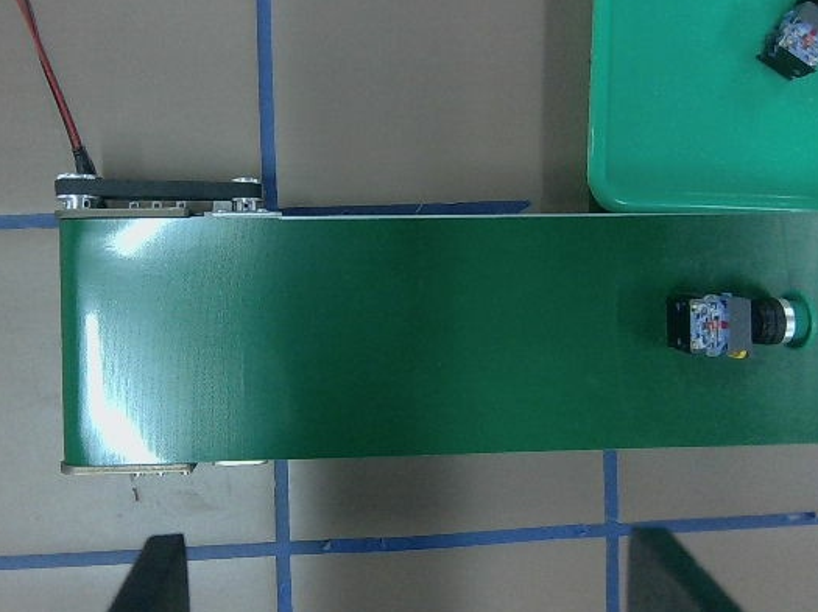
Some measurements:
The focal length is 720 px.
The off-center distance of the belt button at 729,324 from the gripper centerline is 9 in to the right.
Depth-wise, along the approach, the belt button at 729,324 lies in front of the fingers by 11 in.
